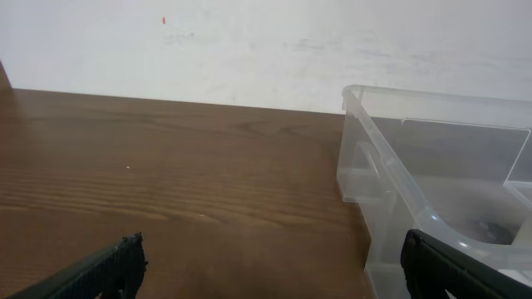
Tell me the sideways offset of the container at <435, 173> relative to the end effector.
Answer: right: 26.0 centimetres
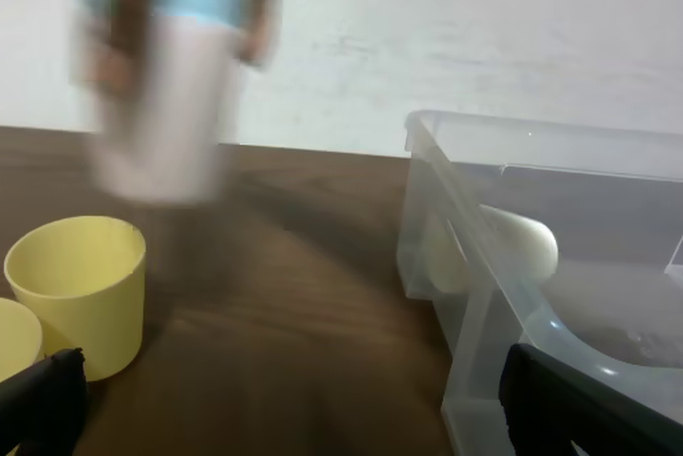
Tell me the sideways offset of the yellow cup at <75, 262> relative to the end effector.
Answer: left: 14.7 centimetres
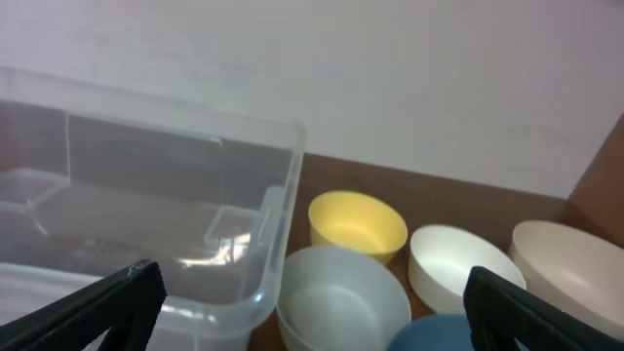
Tell me the sideways offset of the container at <146, 176> relative to the end effector.
Answer: left: 20.3 centimetres
